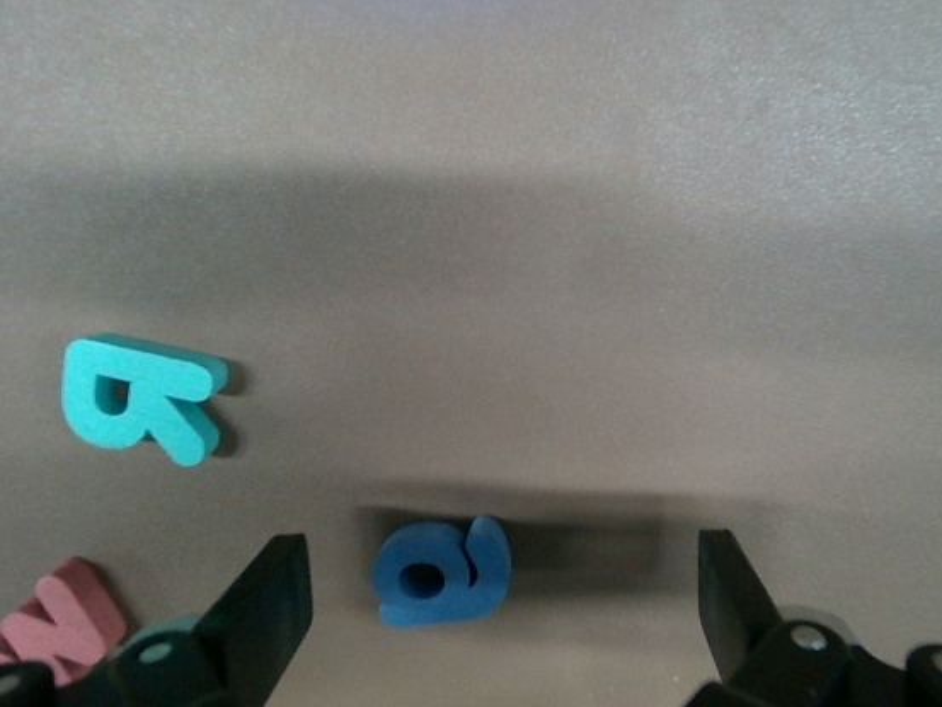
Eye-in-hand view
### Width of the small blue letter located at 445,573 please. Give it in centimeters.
3.4cm or so.

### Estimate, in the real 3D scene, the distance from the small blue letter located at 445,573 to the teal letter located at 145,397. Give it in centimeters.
Around 8.1cm.

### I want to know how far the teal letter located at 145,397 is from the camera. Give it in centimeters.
Approximately 15.1cm.

